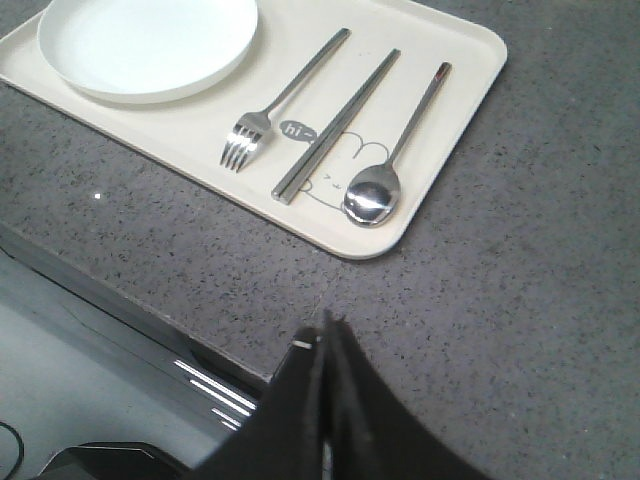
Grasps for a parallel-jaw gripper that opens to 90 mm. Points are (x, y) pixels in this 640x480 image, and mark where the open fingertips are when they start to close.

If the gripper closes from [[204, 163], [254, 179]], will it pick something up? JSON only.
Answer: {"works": false, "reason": "misses"}

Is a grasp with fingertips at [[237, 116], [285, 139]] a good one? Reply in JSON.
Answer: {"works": true}

